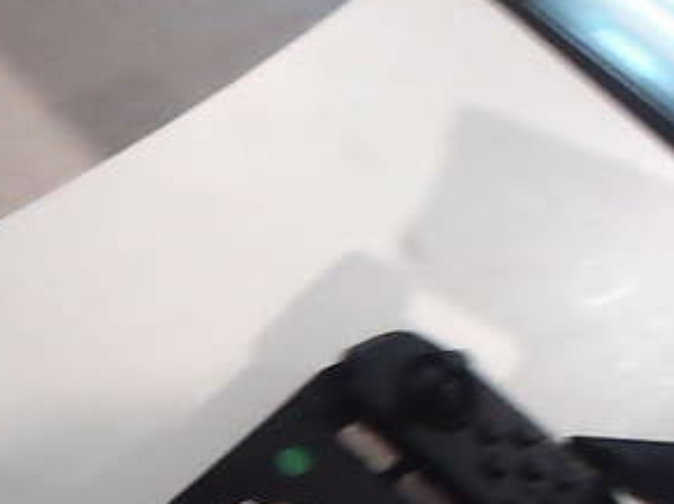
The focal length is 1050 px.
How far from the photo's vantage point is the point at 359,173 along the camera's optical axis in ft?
1.570

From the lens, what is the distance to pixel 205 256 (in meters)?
0.427

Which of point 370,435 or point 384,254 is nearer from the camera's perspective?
point 370,435

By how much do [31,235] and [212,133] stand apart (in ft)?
0.327

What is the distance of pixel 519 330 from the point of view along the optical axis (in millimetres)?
453

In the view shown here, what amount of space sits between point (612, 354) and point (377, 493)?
15.1 centimetres

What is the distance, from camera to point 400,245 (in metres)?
0.461

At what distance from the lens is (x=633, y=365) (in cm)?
46.0

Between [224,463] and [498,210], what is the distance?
7.96 inches

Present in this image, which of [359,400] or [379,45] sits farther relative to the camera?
[379,45]

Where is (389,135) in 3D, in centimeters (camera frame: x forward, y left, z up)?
(49.8, -2.4, 5.4)

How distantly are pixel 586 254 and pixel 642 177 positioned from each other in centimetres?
6.4

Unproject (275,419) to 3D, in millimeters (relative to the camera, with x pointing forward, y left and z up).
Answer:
(361, 21, -58)

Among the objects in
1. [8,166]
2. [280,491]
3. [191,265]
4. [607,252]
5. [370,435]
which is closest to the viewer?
[280,491]

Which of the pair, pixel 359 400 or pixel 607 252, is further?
pixel 607 252

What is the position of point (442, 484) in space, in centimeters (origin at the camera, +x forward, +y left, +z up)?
(35.9, -3.5, -7.8)

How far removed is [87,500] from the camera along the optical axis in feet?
1.152

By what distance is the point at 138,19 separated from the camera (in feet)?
4.925

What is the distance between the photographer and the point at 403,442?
0.362 m

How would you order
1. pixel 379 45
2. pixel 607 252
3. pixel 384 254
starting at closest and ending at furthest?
pixel 384 254 < pixel 607 252 < pixel 379 45

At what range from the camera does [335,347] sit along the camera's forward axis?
1.379 feet

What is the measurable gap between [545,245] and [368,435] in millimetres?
159

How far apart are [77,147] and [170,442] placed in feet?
3.344
